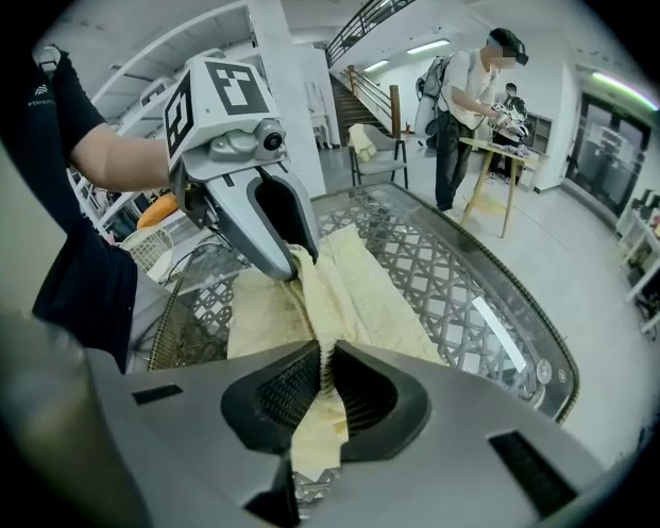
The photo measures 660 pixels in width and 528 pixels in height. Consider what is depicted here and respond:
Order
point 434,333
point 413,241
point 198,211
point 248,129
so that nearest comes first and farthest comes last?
1. point 248,129
2. point 198,211
3. point 434,333
4. point 413,241

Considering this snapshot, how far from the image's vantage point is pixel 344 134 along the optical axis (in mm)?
3023

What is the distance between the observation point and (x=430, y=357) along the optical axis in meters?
0.140

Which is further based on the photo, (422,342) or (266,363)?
(422,342)

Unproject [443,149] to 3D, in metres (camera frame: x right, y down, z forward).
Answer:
(0.927, -0.933, 0.980)

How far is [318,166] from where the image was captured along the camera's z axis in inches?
58.43

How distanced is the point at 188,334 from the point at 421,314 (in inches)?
14.98

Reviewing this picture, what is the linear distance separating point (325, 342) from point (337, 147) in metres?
4.024

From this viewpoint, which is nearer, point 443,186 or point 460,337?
point 460,337

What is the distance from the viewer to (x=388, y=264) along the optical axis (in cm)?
25.3

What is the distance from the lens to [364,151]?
4.366 ft

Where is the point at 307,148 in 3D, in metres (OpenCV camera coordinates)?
(-0.209, -1.093, 1.315)

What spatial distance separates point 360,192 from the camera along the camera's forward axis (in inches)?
17.08

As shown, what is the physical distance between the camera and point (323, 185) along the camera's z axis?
1.643m

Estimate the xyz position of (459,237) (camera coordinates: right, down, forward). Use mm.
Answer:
(240, -49, 249)

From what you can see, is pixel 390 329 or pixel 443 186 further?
pixel 443 186

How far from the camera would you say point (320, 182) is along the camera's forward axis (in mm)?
1600

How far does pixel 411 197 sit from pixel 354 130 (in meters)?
1.427

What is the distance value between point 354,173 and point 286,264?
1.546 meters

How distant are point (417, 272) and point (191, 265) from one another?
0.520m

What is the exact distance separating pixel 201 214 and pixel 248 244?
3.45 inches

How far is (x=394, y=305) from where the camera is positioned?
0.184 m

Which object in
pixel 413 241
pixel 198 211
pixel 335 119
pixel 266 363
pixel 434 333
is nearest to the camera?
pixel 266 363
